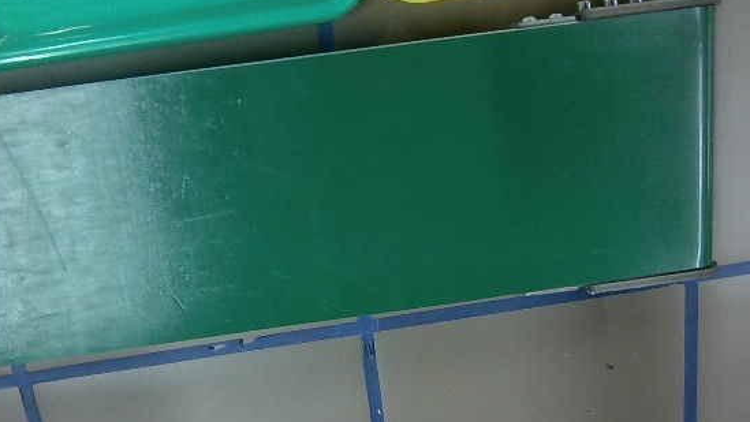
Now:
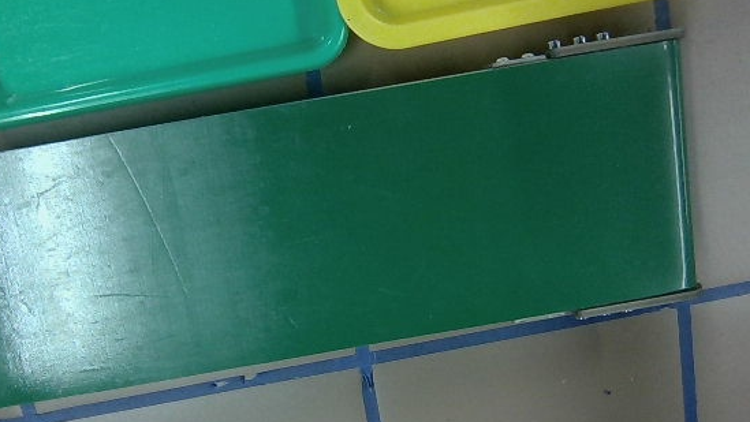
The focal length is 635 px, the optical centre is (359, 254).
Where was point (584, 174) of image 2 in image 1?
[605, 144]
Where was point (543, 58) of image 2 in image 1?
[572, 19]
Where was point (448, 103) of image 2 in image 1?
[469, 63]
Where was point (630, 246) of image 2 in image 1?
[648, 221]
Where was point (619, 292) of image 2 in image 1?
[633, 268]
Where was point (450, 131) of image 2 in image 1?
[469, 94]
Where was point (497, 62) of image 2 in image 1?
[523, 21]
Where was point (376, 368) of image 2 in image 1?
[378, 335]
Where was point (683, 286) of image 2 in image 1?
[697, 264]
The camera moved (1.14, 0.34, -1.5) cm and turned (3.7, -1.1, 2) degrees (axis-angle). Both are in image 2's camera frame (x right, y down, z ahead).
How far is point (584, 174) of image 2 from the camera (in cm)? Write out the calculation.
Same point in image 1: (605, 144)
Lens distortion: small
With the camera's turn undone = (605, 144) rotated by (-3.7, 1.1, -2) degrees = (613, 176)
Shift in x = 613 - 584 = 29 px
Pixels from centre = 613 - 359 = 254 px
Depth = (focal length * move right - pixels from centre * move ahead) / shift = (635 * 1.14 - 254 * (-1.5)) / 29 = (723.9 - (-381)) / 29 = 1104.9 / 29 = 38.1 cm
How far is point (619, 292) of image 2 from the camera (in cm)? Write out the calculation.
Same point in image 1: (633, 268)
Lens distortion: small
With the camera's turn undone = (633, 268) rotated by (-3.7, 1.1, -2) degrees = (649, 300)
Shift in x = 649 - 619 = 30 px
Pixels from centre = 649 - 359 = 290 px
Depth = (focal length * move right - pixels from centre * move ahead) / shift = (635 * 1.14 - 290 * (-1.5)) / 30 = (723.9 - (-435)) / 30 = 1158.9 / 30 = 38.6 cm
